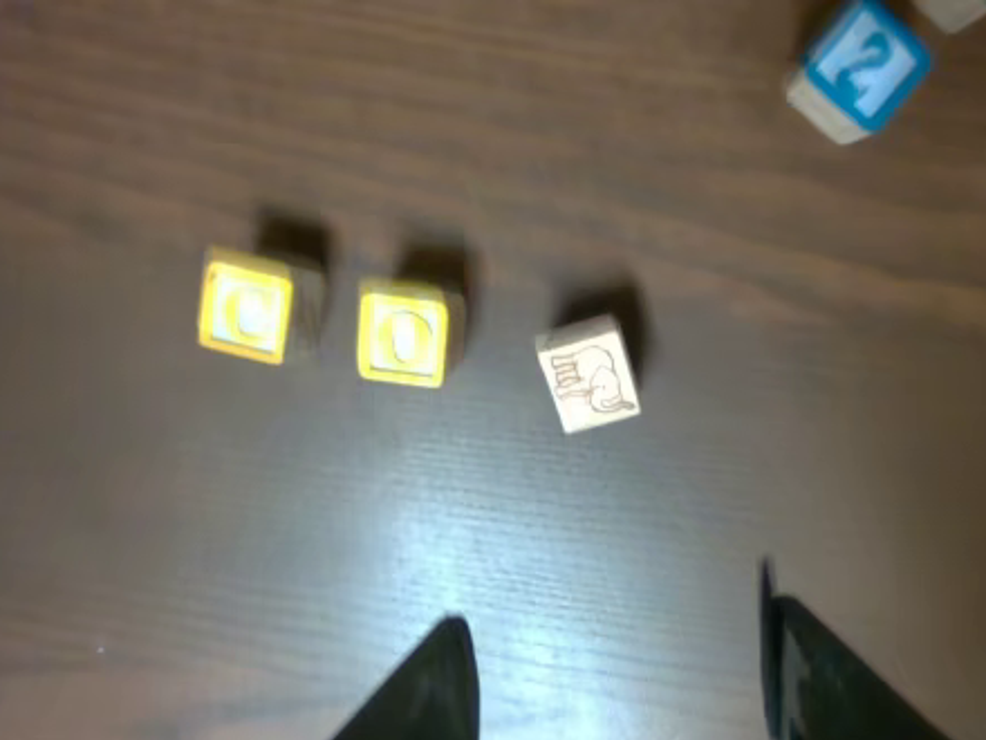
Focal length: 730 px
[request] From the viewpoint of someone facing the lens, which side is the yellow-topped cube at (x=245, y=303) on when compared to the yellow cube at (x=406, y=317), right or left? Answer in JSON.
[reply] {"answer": "right"}
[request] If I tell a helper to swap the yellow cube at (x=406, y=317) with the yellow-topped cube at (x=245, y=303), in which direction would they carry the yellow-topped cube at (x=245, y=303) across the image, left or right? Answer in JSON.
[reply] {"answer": "right"}
